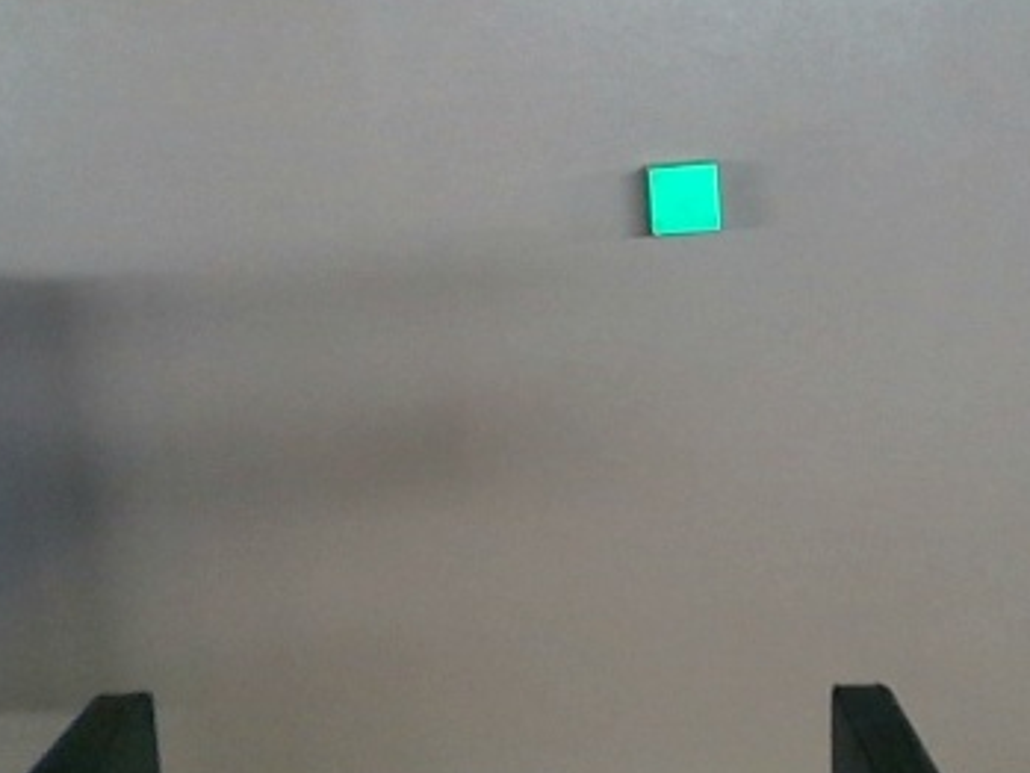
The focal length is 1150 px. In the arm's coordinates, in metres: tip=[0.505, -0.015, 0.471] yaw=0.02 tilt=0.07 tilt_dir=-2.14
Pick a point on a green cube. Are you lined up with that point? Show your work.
Green cube: at (680, 196)
Going straight down, the gripper lands at: (580, 251)
Offset right in the picture ~ 0.053 m
Offset up in the picture ~ 0.033 m
Picture right, in the arm's axes = (cos(yaw), sin(yaw)) = (cos(0.02), sin(0.02)) = (1.000, 0.020)
Picture up, in the arm's axes = (-sin(yaw), cos(yaw)) = (-0.020, 1.000)
Move = offset right * picture right + offset up * picture up = 0.053 * (1.000, 0.020) + 0.033 * (-0.020, 1.000) = (0.052, 0.034) m
Goal = tip + move = (0.505, -0.015) + (0.052, 0.034) = (0.557, 0.019) m
Length of the move = sqrt(0.052**2 + 0.034**2) = 0.062 m
Lined up (within 0.02 m)? 0.062 >= 0.02, so no
